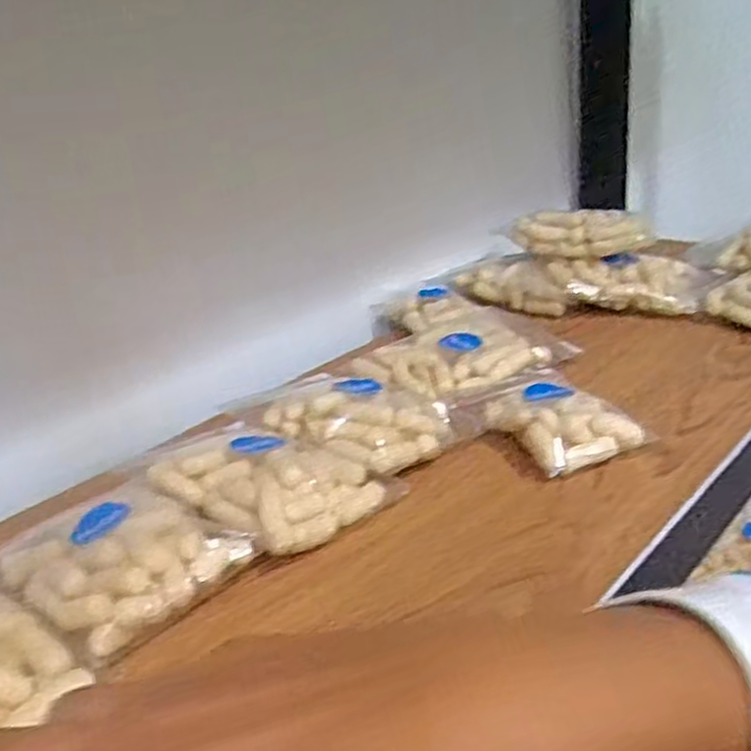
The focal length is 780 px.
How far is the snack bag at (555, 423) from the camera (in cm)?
46.0
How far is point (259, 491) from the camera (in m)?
0.396
